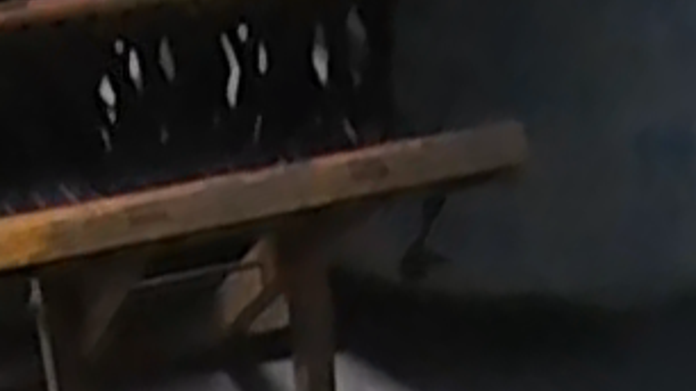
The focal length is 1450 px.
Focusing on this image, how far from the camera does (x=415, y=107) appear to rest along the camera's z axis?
39.30 inches

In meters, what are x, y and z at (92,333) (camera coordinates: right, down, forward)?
(-0.167, 0.090, 0.937)

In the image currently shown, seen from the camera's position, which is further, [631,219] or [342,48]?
[631,219]

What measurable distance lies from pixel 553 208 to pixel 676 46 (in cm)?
15.9

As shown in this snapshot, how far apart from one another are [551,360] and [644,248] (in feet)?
0.465

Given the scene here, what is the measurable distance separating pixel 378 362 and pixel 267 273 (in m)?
0.295

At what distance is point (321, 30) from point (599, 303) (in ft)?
1.192

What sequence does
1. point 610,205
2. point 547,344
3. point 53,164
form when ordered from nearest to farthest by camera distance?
point 53,164 → point 610,205 → point 547,344

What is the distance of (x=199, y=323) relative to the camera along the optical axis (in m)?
1.137

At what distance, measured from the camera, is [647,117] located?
3.398ft

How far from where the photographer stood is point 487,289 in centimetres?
117.6

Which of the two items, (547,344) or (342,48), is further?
(547,344)

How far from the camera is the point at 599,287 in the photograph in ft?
3.830

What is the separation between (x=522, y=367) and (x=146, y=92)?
0.479m

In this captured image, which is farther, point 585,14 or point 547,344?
point 547,344

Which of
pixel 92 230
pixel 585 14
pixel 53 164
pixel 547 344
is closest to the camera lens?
pixel 92 230

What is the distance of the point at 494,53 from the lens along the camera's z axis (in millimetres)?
979

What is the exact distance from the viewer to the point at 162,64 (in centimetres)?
90.0

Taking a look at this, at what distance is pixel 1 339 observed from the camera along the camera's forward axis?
1085 mm

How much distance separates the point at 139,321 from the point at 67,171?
258 mm

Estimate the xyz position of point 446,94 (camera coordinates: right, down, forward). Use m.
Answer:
(0.066, -0.068, 0.990)

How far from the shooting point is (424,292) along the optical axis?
3.912ft

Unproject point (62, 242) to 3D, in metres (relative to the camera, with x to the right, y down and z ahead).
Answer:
(-0.149, 0.024, 0.750)
